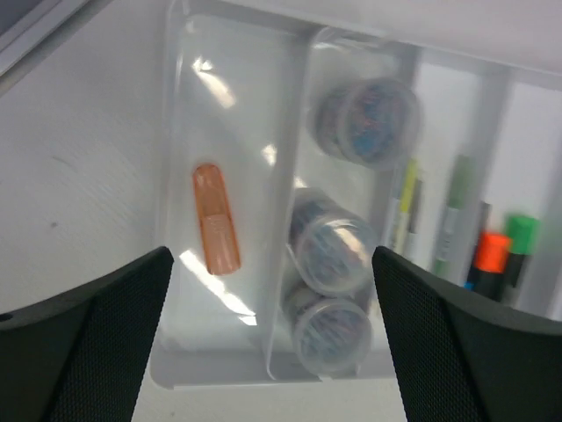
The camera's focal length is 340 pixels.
| the tray near (231, 88) side relative to gripper (left/right) | left |
| TCP to the tray near (231, 88) along tool axis (cm) | 15.2 |
